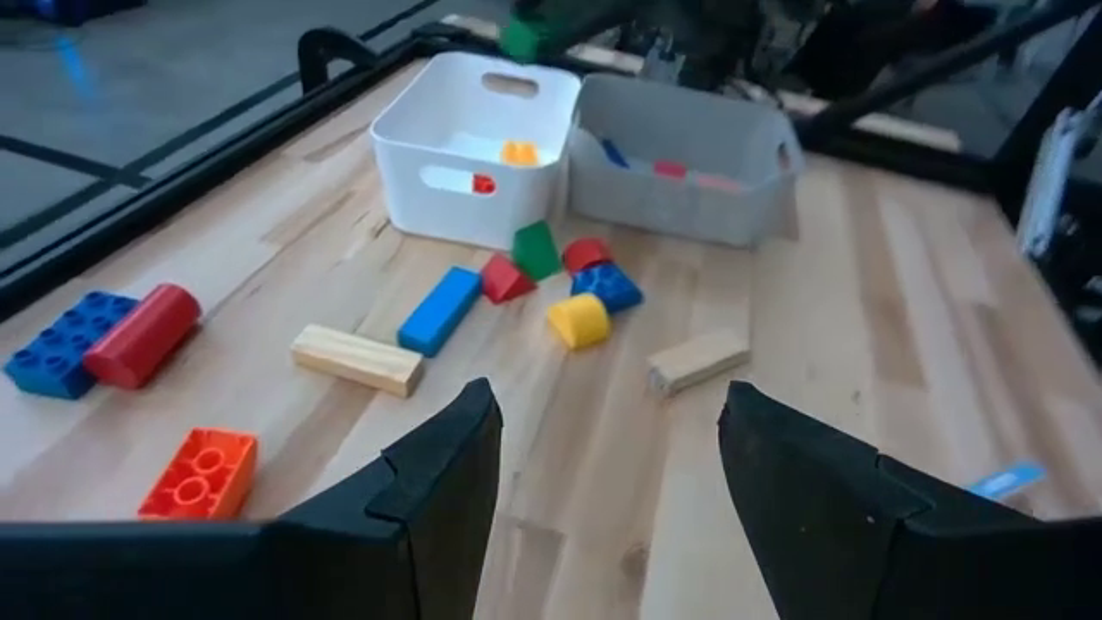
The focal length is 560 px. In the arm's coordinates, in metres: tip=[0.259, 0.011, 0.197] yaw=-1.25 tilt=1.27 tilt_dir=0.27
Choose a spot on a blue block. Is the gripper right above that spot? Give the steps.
Blue block: pixel (47, 372)
Spot straight below the gripper: below the picture
Error right in the picture ≈ -0.262 m
Error up in the picture ≈ 0.139 m
Picture right, in the arm's axes = (cos(yaw), sin(yaw)) = (cos(-1.25), sin(-1.25)) = (0.315, -0.949)
Picture up, in the arm's axes = (-sin(yaw), cos(yaw)) = (0.949, 0.315)
Move = error right * picture right + error up * picture up = -0.262 * (0.315, -0.949) + 0.139 * (0.949, 0.315) = (0.049, 0.292) m
Target = tip + move = (0.259, 0.011) + (0.049, 0.292) = (0.308, 0.303) m
Distance to move = sqrt(0.049^2 + 0.292^2) = 0.296 m
Lined up (within 0.02 m)? 0.296 >= 0.02, so no
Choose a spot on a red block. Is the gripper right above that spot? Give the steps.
Red block: pixel (124, 359)
Spot straight below the gripper: below the picture
Error right in the picture ≈ -0.227 m
Error up in the picture ≈ 0.149 m
Picture right, in the arm's axes = (cos(yaw), sin(yaw)) = (cos(-1.25), sin(-1.25)) = (0.315, -0.949)
Picture up, in the arm's axes = (-sin(yaw), cos(yaw)) = (0.949, 0.315)
Move = error right * picture right + error up * picture up = -0.227 * (0.315, -0.949) + 0.149 * (0.949, 0.315) = (0.070, 0.262) m
Target = tip + move = (0.259, 0.011) + (0.070, 0.262) = (0.329, 0.273) m
Distance to move = sqrt(0.070^2 + 0.262^2) = 0.271 m
Lined up (within 0.02 m)? 0.271 >= 0.02, so no
